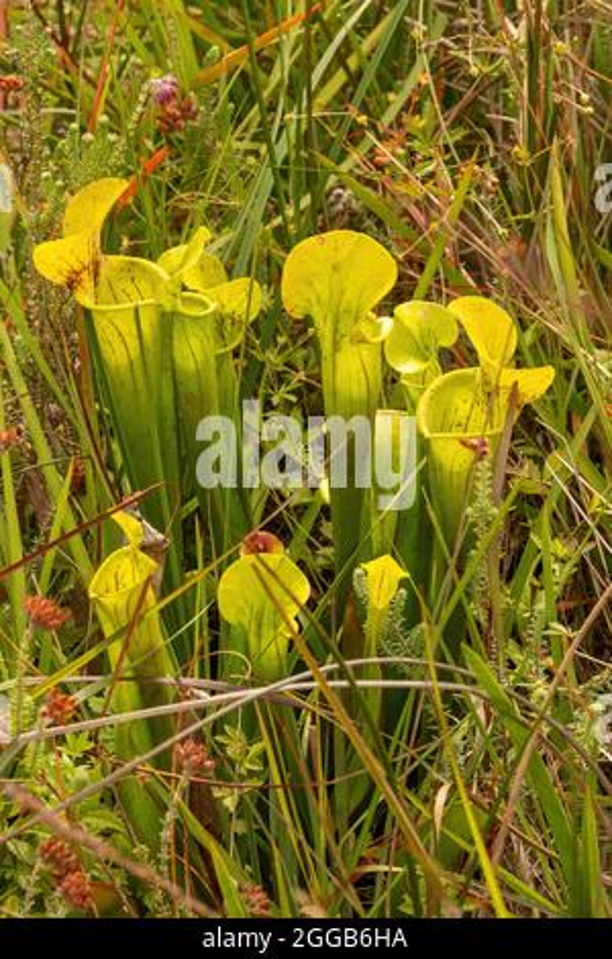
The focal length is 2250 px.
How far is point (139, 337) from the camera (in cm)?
199.9
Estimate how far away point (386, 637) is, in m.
1.964
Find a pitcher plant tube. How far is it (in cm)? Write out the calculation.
Position in the image: (343, 345)
Endpoints: (339, 231), (343, 590)
Apparent size = √((343 − 339)² + (590 − 231)²) = 359 px
Physical size ≈ 32.0 cm
Distance from the camera = focal length × physical size ÷ apparent size = 2250 × 32.0 ÷ 359 = 200.6 cm
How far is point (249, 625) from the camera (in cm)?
192.6
